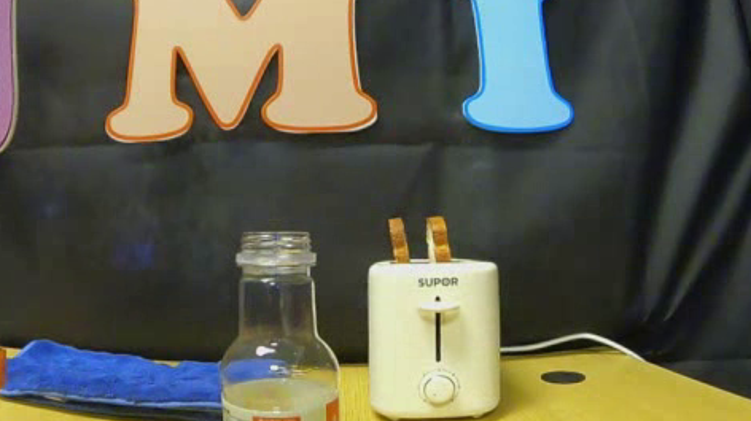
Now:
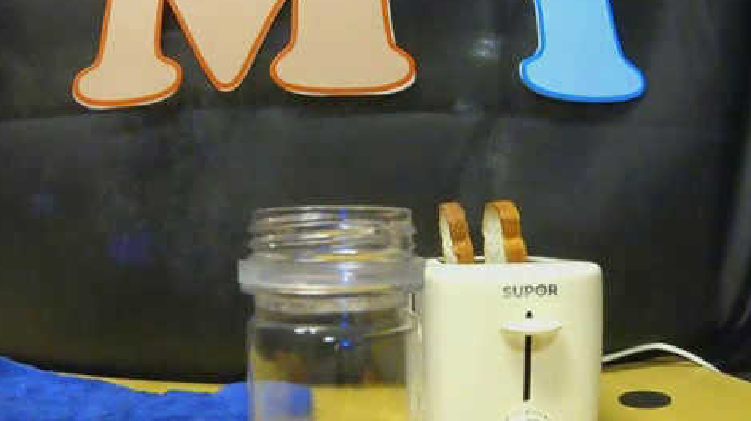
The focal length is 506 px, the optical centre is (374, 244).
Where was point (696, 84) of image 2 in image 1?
[621, 112]
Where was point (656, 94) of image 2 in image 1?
[582, 123]
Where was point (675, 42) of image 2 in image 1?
[605, 74]
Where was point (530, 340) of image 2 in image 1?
[439, 317]
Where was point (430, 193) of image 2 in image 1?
[387, 210]
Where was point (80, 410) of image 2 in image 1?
[117, 373]
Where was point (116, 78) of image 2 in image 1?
[141, 118]
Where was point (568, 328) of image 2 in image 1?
[466, 308]
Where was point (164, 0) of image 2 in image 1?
[177, 53]
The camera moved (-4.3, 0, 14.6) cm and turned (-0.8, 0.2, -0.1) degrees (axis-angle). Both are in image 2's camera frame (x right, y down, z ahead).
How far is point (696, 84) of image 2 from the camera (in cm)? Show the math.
Match in image 1: (621, 112)
Lens distortion: too large to triangulate
Estimated depth ≈ 53.3 cm
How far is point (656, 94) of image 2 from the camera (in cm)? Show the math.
Match in image 1: (582, 123)
Lens distortion: too large to triangulate
Estimated depth ≈ 53.4 cm
